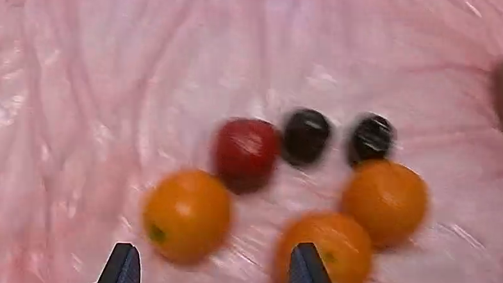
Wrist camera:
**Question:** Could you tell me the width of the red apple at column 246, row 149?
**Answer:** About 3 centimeters across.

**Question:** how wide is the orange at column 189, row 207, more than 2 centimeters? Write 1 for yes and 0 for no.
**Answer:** 1

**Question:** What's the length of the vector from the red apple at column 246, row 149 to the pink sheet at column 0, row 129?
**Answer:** They're about 12 centimeters apart.

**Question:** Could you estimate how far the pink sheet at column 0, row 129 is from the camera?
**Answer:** Depth: 18 centimeters.

